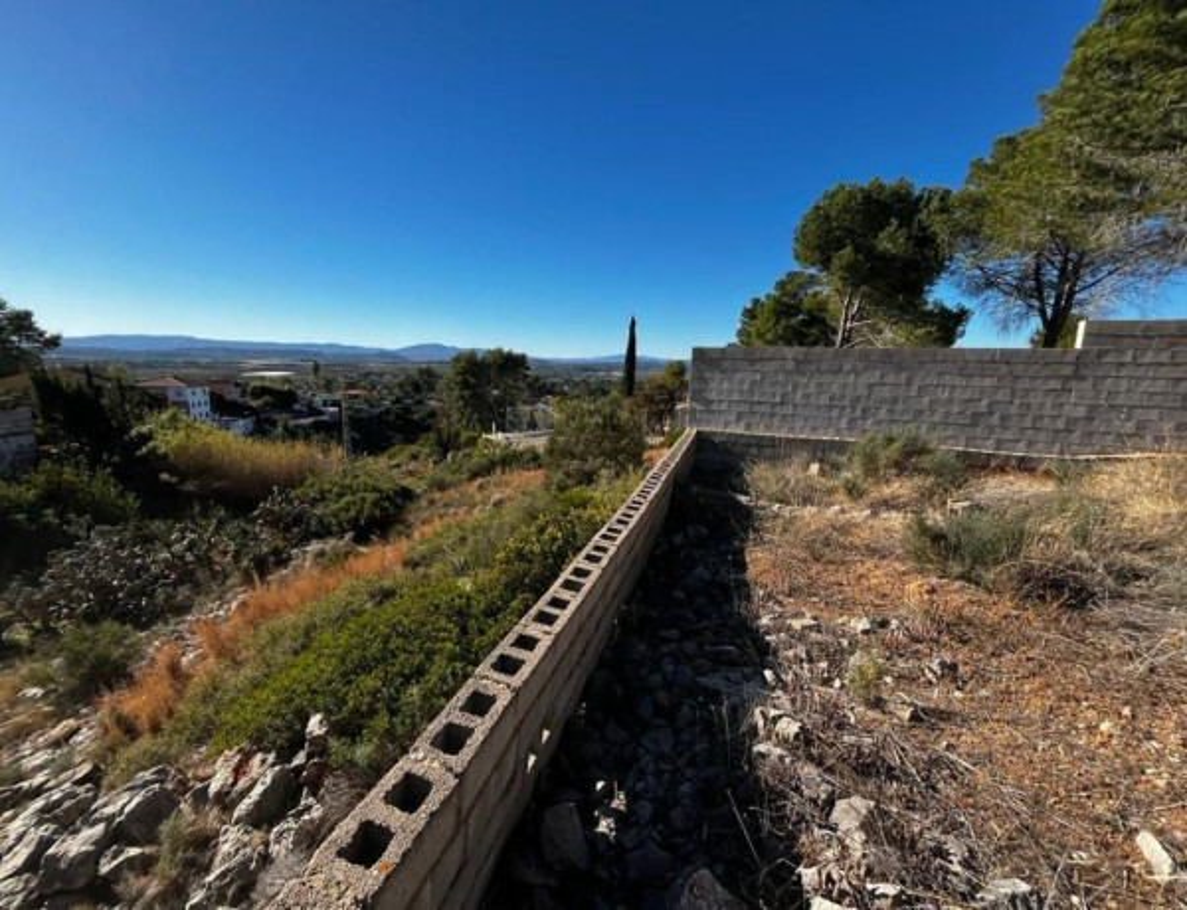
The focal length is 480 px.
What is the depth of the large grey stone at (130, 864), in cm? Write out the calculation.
Edges: (99, 860), (154, 862)
Real size ≈ 23.1 cm
Size in pixels = √((154 − 99)² + (862 − 860)²) = 55 px
Depth = focal length × real size ÷ size in pixels = 480 × 23.1 ÷ 55 = 201.6 cm
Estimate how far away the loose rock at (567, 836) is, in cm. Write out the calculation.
Edges: (557, 803), (575, 871)
Real size ≈ 26.8 cm
Size in pixels = √((575 − 557)² + (871 − 803)²) = 70 px
Depth = focal length × real size ÷ size in pixels = 480 × 26.8 ÷ 70 = 183.8 cm
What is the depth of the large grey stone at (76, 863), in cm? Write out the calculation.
Edges: (104, 822), (41, 894)
Real size ≈ 39.4 cm
Size in pixels = √((104 − 41)² + (894 − 822)²) = 96 px
Depth = focal length × real size ÷ size in pixels = 480 × 39.4 ÷ 96 = 197.0 cm
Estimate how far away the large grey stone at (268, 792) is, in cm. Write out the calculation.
Edges: (289, 765), (241, 824)
Real size ≈ 33.6 cm
Size in pixels = √((289 − 241)² + (824 − 765)²) = 76 px
Depth = focal length × real size ÷ size in pixels = 480 × 33.6 ÷ 76 = 212.2 cm
